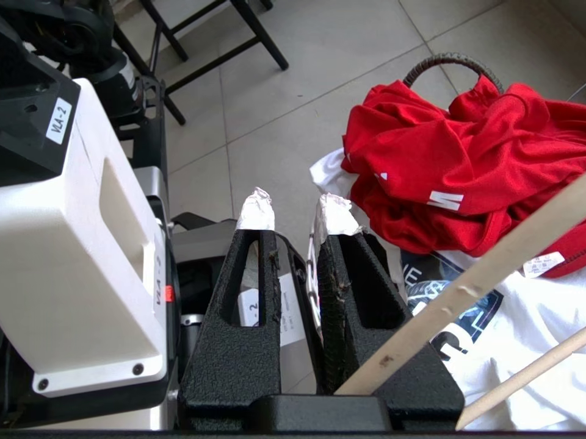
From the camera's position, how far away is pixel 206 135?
1.320m

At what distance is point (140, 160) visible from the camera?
0.644 m

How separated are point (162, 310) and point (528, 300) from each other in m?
0.352

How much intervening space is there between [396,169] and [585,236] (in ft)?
0.524

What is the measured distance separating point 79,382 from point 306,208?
2.228 feet

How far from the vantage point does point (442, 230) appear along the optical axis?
1.185 feet

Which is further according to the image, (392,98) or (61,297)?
(392,98)

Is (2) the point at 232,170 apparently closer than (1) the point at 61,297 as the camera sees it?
No

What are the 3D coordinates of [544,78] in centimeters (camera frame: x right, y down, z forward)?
(50.8, -28.6, 83.5)

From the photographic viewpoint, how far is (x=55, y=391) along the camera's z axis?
1.197 ft

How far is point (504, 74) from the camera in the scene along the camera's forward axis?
0.889 metres

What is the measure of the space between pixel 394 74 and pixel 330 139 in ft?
0.773

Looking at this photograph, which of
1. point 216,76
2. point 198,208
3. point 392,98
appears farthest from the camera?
point 216,76

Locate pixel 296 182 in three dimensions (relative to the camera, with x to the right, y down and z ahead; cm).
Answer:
(0.7, -9.8, 103.3)

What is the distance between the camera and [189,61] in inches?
63.14

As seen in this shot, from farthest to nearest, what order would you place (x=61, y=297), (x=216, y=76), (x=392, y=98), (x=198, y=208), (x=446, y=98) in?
(x=216, y=76) > (x=198, y=208) > (x=446, y=98) > (x=392, y=98) > (x=61, y=297)

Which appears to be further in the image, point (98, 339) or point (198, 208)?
point (198, 208)

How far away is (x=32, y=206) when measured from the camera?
23.3 cm

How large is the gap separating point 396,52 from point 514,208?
83.7 cm

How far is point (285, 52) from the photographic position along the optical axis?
132.4 cm

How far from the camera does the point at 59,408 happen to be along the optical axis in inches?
14.72

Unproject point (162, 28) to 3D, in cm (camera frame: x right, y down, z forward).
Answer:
(-50.2, -73.2, 147.4)

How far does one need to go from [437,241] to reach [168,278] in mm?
307
